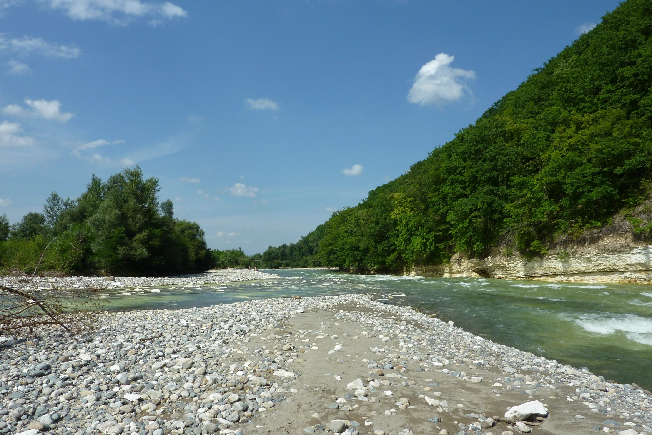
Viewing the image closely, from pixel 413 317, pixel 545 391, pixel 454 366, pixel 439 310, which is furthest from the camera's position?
pixel 439 310

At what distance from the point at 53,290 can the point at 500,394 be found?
452 inches

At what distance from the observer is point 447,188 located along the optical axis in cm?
3922

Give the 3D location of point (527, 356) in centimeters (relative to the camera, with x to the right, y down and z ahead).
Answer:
(477, 329, 784)

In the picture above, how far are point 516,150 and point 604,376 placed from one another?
32368 mm

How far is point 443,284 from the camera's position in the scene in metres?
28.7

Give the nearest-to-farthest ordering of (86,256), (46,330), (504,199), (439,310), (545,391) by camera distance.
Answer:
(545,391) < (46,330) < (439,310) < (504,199) < (86,256)

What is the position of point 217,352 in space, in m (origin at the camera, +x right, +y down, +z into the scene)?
(-2.38, 2.97, 7.25)

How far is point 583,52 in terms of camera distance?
41.3 meters

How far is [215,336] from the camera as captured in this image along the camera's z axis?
867 cm

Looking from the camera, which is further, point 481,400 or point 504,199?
point 504,199

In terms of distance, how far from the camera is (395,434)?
403 centimetres

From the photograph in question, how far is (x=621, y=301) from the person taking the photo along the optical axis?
15719 mm

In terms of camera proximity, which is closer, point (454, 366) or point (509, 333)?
point (454, 366)

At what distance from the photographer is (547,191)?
28812mm

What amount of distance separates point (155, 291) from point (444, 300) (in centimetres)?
2068

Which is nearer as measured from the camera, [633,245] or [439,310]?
[439,310]

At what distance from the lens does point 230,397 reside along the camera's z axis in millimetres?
4906

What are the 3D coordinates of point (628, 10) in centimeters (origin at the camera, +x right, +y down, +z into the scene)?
(2959, -2022, 3234)

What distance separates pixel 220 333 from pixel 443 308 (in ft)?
35.6

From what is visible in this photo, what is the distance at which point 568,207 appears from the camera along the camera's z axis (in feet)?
88.6

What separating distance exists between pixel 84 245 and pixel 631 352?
165ft

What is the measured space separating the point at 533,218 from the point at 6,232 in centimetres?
8471
